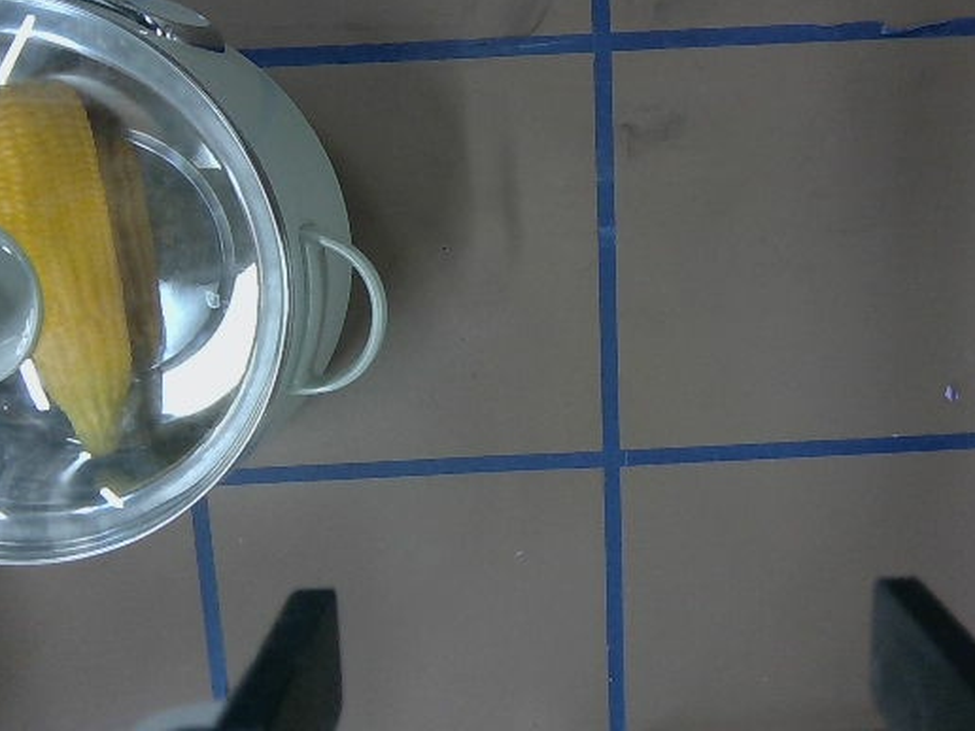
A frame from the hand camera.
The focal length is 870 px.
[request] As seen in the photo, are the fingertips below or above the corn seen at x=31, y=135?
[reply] below
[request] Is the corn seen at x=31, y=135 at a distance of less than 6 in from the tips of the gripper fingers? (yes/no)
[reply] no
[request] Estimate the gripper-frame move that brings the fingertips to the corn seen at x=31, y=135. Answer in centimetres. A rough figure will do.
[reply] left: 24 cm / up: 10 cm / forward: 24 cm
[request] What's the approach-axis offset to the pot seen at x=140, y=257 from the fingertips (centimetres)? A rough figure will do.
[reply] 27 cm
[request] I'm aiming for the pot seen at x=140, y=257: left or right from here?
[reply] left
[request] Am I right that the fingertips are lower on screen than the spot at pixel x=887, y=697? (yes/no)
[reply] no
